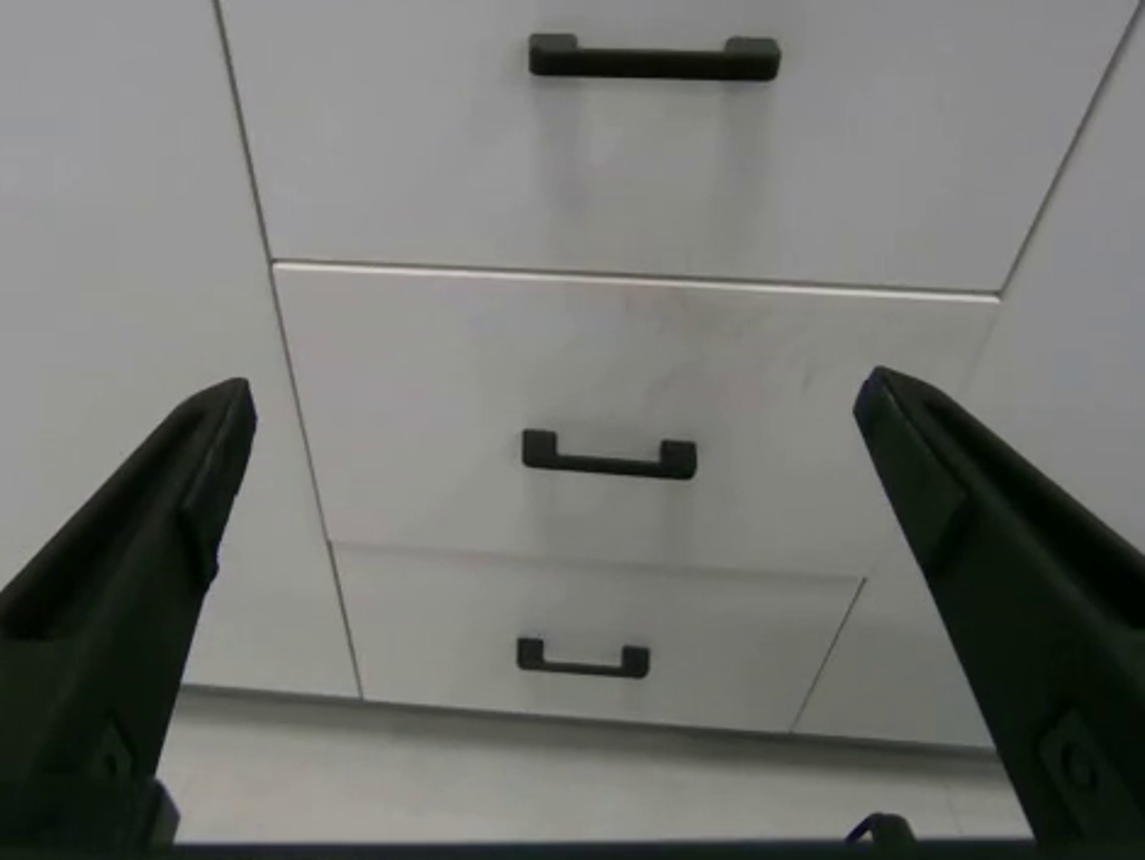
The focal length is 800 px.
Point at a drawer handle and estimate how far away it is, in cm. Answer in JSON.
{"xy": [746, 62], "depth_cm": 32.3}
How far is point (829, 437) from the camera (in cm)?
46.1
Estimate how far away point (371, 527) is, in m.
0.542
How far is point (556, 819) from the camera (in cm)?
69.6
